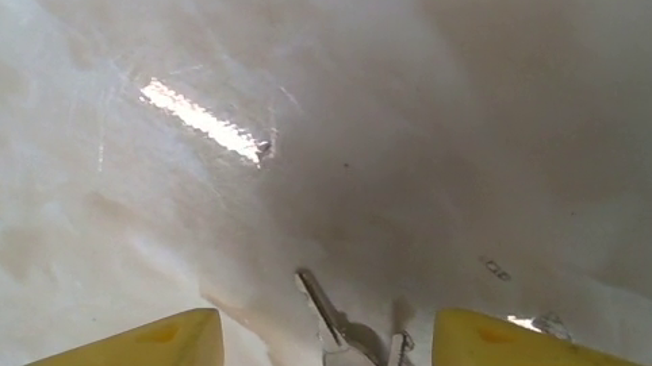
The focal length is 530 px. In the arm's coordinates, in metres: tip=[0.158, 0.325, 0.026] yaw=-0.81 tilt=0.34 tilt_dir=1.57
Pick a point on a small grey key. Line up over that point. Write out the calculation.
Small grey key: pixel (346, 358)
Spot straight below the gripper: (348, 286)
Offset right in the picture ≈ 0.000 m
Offset up in the picture ≈ -0.016 m
Picture right, in the arm's axes = (cos(yaw), sin(yaw)) = (cos(-0.81), sin(-0.81)) = (0.689, -0.724)
Picture up, in the arm's axes = (-sin(yaw), cos(yaw)) = (0.724, 0.689)
Move = offset right × picture right + offset up × picture up = 0.000 × (0.689, -0.724) + (-0.016) × (0.724, 0.689) = (-0.012, -0.011) m
Goal = tip + move = (0.158, 0.325) + (-0.012, -0.011) = (0.146, 0.314) m
Distance to move = √((-0.012)² + (-0.011)²) = 0.016 m
Lined up before moving (within 0.02 m)? 0.016 < 0.02, so yes
